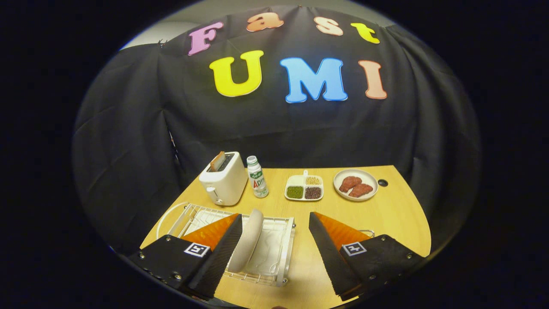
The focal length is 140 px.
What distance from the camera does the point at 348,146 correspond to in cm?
77.9

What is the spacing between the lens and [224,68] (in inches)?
21.92

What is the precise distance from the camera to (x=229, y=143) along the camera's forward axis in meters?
0.802

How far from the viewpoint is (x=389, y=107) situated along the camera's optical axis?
604 millimetres

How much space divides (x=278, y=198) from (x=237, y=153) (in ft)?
0.923

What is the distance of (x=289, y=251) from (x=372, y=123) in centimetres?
84.9

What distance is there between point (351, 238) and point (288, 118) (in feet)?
2.338

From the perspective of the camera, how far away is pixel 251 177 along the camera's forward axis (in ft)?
1.635

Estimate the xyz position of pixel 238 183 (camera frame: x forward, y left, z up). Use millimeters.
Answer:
(552, 165, -111)

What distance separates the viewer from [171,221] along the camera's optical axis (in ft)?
1.406

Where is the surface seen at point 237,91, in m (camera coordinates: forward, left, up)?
(0.635, 0.215, 0.413)

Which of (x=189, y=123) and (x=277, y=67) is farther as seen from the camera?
(x=189, y=123)

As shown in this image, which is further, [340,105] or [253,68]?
[340,105]

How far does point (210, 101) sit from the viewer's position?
2.157 feet

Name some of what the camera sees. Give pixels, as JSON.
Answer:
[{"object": "plate", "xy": [248, 242]}, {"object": "dish rack", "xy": [281, 253]}]

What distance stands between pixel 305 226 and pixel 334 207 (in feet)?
0.477

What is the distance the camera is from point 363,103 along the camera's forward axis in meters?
0.630

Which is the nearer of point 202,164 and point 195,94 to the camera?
point 195,94
